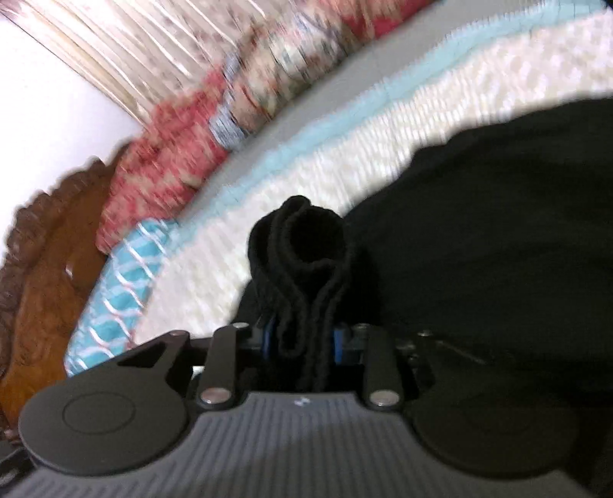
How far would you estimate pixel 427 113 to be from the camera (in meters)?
0.264

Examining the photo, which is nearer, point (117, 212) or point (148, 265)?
point (148, 265)

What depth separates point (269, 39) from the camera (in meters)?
0.722

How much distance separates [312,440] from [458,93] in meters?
0.321

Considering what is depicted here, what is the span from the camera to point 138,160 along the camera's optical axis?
3.268 feet

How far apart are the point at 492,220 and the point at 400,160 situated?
13.8 centimetres

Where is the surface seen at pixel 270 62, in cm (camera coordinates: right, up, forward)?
(-7.3, 44.1, 59.2)

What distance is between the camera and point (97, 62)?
101.4cm

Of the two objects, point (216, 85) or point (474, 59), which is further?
point (216, 85)

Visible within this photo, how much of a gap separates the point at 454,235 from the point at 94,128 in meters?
1.621

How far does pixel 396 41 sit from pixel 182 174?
2.257ft

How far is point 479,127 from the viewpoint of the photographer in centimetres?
17.7

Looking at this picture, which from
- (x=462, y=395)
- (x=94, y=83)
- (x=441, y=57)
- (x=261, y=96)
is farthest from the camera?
(x=94, y=83)

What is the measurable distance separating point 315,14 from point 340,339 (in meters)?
0.689

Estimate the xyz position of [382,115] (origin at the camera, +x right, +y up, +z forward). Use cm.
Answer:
(10.5, 16.5, 33.0)

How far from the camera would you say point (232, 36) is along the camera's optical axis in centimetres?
102.0

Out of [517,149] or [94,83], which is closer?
[517,149]

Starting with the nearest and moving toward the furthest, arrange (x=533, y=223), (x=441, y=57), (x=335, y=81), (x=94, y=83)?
(x=533, y=223) → (x=441, y=57) → (x=335, y=81) → (x=94, y=83)

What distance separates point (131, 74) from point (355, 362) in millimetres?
1660

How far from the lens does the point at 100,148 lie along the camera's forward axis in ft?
3.705

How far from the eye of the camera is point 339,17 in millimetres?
477

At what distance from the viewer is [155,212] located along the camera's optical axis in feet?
2.824

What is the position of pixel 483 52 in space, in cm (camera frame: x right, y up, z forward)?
(21.5, 22.6, 22.8)
